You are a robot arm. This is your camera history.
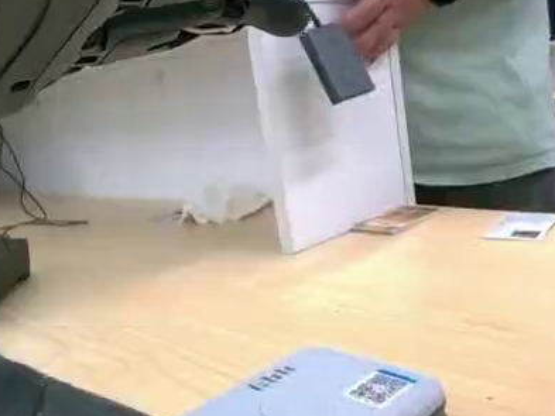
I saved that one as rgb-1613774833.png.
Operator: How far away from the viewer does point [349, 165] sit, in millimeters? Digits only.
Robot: 615
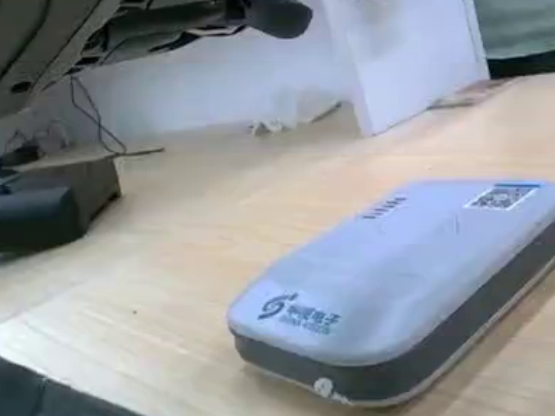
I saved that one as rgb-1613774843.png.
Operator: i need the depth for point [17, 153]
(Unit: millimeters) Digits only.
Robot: 1499
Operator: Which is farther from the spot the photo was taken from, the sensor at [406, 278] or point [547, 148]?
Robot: point [547, 148]
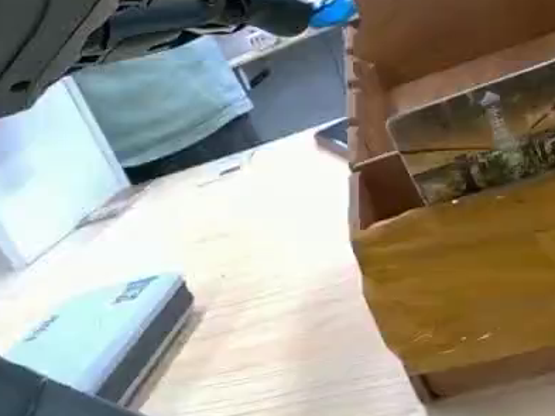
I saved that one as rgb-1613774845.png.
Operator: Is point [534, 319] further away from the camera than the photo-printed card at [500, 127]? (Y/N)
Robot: Y
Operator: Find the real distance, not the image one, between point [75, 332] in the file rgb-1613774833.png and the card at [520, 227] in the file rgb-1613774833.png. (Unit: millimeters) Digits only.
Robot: 381
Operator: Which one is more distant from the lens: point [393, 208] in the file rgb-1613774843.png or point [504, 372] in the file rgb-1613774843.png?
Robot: point [393, 208] in the file rgb-1613774843.png
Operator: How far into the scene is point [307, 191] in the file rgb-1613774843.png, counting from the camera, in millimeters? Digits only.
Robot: 439
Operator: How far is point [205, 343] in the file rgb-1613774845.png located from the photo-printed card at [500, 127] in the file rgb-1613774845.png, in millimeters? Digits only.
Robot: 206
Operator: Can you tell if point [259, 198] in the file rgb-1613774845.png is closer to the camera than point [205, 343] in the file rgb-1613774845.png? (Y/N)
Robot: N
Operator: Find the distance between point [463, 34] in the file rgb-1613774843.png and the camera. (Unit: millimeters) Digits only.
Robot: 617
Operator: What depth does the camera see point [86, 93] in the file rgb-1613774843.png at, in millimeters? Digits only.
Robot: 1407
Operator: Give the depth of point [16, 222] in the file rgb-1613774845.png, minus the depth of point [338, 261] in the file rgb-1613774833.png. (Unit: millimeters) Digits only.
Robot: 97
